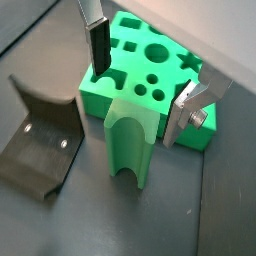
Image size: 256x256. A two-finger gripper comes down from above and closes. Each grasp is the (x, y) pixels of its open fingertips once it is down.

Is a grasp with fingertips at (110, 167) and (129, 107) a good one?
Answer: Yes

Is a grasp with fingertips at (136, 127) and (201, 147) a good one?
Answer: No

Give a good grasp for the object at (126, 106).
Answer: [[97, 136], [164, 138]]

